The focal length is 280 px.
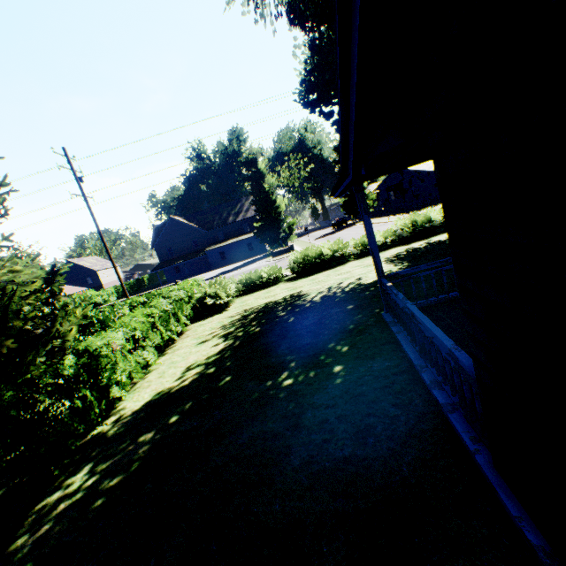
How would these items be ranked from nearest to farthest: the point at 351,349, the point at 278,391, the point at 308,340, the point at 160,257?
the point at 278,391 → the point at 351,349 → the point at 308,340 → the point at 160,257

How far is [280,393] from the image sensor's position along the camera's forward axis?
5.81 m

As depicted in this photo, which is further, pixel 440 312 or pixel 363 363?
pixel 440 312

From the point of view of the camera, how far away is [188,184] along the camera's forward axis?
212 ft

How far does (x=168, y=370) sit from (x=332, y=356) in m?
5.52

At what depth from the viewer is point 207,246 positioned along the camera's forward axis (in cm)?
5344

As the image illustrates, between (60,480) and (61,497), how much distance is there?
0.59 metres

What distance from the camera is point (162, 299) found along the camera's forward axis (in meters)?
12.8

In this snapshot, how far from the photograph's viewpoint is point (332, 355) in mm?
6672

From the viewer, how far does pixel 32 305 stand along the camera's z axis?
7.98 m

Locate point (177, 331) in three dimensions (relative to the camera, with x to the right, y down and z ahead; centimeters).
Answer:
(-489, 223, 1309)

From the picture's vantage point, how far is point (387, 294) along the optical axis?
23.4ft

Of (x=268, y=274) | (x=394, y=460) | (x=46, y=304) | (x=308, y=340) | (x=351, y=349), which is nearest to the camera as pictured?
(x=394, y=460)

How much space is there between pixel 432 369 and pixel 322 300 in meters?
6.70

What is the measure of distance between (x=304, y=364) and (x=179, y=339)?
24.5 feet

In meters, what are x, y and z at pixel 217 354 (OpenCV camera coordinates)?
(-2.11, 2.28, 9.08)

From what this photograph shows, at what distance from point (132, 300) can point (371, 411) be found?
1743 cm

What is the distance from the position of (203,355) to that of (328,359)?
469 centimetres

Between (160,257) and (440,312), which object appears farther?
(160,257)

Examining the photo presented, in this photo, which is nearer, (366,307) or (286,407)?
(286,407)

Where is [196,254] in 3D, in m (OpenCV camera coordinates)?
(-15.41, -5.14, 50.56)

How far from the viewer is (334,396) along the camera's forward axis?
5156 mm

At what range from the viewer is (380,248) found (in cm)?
1791
